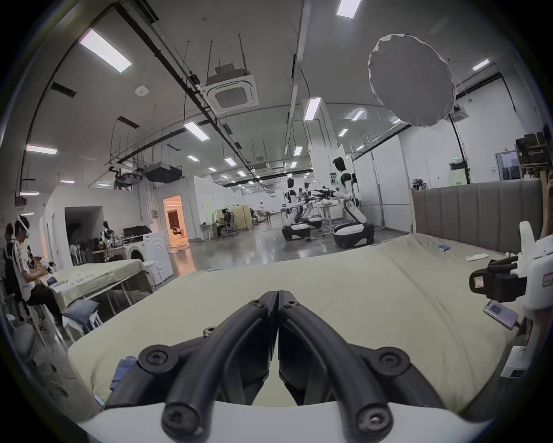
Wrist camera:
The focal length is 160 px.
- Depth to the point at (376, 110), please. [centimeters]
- 617.3cm
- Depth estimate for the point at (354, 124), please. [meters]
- 7.131m
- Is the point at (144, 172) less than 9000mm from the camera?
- Yes
